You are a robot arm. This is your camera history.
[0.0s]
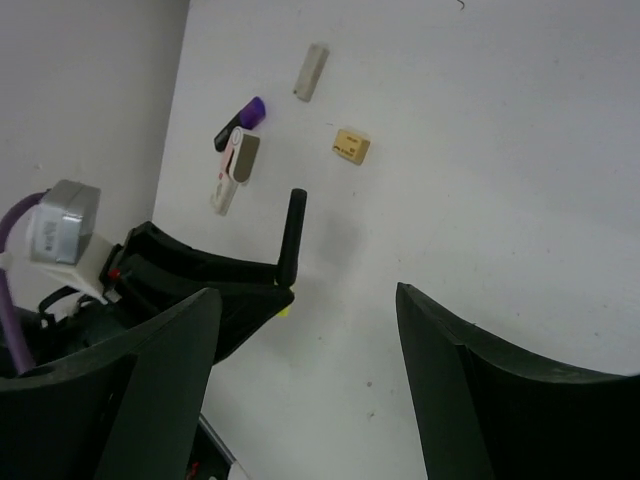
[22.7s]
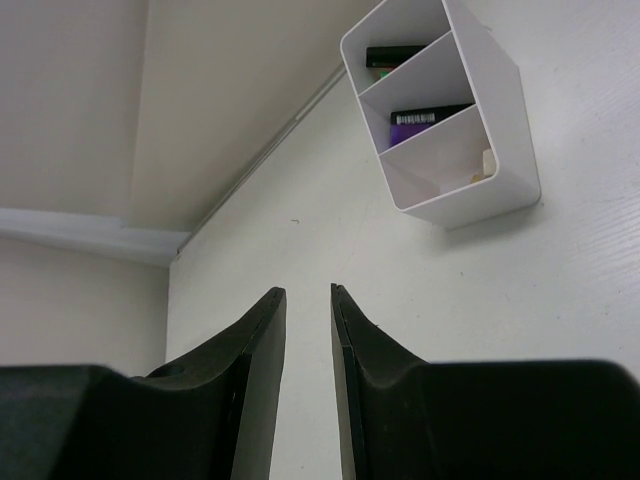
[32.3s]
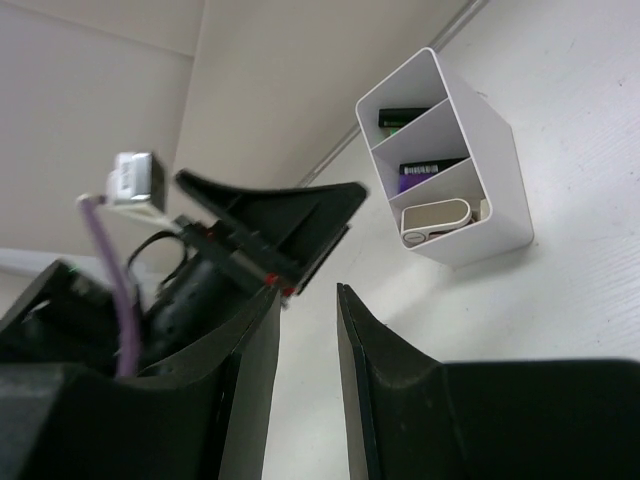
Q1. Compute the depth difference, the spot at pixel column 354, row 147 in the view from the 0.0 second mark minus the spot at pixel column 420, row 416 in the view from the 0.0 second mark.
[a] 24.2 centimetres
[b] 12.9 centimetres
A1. a

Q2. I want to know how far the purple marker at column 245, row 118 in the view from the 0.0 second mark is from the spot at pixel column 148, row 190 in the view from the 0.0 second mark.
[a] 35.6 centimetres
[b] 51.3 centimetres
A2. a

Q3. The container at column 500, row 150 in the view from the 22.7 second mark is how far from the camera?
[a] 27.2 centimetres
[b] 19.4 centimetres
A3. a

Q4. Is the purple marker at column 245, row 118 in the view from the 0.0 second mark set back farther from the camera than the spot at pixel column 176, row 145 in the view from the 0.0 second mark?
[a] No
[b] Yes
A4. a

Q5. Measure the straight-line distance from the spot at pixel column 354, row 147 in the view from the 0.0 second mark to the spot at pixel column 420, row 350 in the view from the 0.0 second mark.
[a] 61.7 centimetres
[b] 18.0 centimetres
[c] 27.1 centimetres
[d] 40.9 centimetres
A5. c

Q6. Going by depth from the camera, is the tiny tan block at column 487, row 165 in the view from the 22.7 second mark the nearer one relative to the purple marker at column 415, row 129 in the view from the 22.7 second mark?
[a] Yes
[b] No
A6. a

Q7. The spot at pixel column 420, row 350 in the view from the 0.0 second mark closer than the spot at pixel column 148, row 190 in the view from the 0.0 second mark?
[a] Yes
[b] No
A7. a

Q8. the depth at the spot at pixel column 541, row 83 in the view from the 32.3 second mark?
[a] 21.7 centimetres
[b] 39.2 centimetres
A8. b

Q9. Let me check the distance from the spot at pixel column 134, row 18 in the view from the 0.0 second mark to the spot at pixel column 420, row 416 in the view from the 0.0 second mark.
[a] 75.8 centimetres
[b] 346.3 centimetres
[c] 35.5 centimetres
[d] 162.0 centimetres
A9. a

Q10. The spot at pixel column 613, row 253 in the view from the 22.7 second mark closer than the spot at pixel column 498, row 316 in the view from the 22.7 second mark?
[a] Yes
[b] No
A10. a

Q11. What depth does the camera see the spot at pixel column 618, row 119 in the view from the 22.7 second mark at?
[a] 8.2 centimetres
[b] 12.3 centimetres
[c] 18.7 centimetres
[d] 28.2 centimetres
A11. d

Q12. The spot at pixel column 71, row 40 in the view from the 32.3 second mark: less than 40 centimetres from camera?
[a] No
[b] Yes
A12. a

